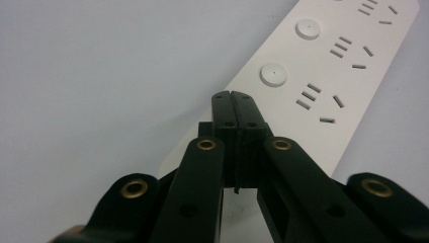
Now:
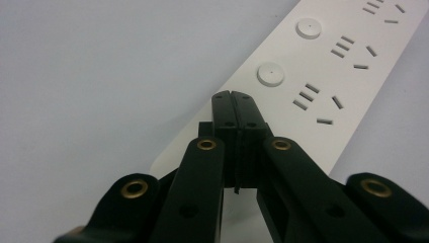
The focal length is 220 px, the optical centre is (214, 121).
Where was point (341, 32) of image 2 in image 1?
[339, 33]
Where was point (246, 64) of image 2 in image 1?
[248, 64]
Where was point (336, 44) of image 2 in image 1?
[334, 44]
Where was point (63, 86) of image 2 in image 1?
[59, 88]
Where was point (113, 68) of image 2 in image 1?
[111, 69]
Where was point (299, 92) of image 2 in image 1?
[302, 92]
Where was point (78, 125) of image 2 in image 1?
[77, 127]
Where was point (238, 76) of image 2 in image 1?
[241, 77]
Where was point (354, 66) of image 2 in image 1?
[353, 66]
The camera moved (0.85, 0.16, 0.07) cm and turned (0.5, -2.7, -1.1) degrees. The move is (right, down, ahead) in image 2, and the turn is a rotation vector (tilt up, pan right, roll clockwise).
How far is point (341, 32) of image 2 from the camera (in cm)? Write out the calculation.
Match in image 1: (339, 33)
Lens distortion: small
Without the rotation = (339, 33) rotated by (-0.5, 2.7, 1.1) degrees = (354, 35)
Shift in x = 354 - 341 = 13 px
Pixels from centre = 354 - 214 = 140 px
Depth = (focal length * move right - pixels from centre * move ahead) / shift = (220 * 0.85 - 140 * 0.07) / 13 = (187 - 9.8) / 13 = 177.2 / 13 = 13.6 cm
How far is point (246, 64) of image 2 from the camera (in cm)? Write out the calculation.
Match in image 1: (248, 64)
Lens distortion: small
Without the rotation = (248, 64) rotated by (-0.5, 2.7, 1.1) degrees = (260, 66)
Shift in x = 260 - 246 = 14 px
Pixels from centre = 260 - 214 = 46 px
Depth = (focal length * move right - pixels from centre * move ahead) / shift = (220 * 0.85 - 46 * 0.07) / 14 = (187 - 3.22) / 14 = 183.78 / 14 = 13.1 cm
